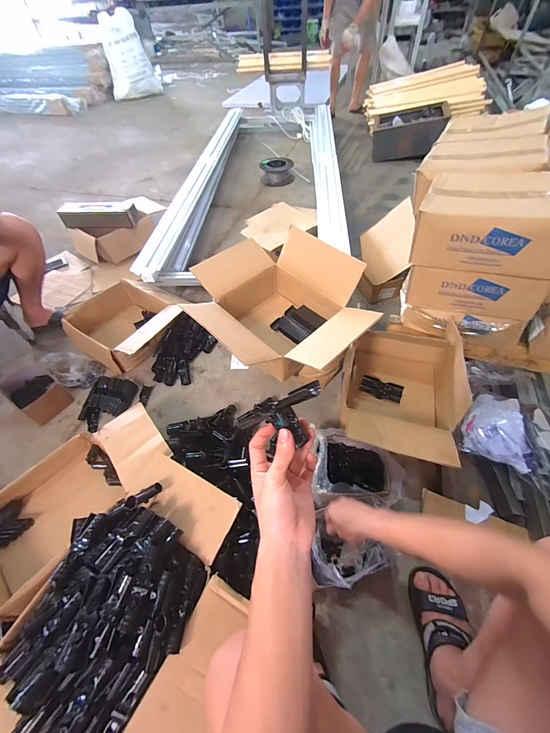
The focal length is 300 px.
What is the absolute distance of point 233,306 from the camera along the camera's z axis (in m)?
1.01

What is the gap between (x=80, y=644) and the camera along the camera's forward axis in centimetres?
49.7

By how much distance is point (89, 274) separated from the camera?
1.57 m

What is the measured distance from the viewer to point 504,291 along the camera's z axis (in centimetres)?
75.5

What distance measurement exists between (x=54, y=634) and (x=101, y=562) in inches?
4.47

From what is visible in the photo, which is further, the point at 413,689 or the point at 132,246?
the point at 132,246

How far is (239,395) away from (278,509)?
727 mm

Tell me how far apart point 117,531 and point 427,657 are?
0.68m

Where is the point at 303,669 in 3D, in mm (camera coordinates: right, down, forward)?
(27, 293, 291)

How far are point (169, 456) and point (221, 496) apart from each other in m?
0.18

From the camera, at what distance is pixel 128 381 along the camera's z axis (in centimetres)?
108.3

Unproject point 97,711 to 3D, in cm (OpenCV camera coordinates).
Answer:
(-29.0, 56.3, 49.2)

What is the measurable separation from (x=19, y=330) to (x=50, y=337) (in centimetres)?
10.6

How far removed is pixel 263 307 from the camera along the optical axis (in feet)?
3.62

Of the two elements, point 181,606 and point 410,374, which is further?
point 410,374

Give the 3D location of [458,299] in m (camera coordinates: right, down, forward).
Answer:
(0.497, -0.183, 0.819)

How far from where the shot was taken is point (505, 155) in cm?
84.7

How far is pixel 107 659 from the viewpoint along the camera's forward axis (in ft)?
1.64

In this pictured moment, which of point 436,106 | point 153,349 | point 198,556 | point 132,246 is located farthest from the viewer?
point 436,106

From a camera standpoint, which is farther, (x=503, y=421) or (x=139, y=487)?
(x=503, y=421)

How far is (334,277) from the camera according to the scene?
36.43 inches

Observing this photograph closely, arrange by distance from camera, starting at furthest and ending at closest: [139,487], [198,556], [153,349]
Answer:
[153,349], [139,487], [198,556]

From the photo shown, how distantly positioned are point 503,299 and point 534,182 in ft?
0.89
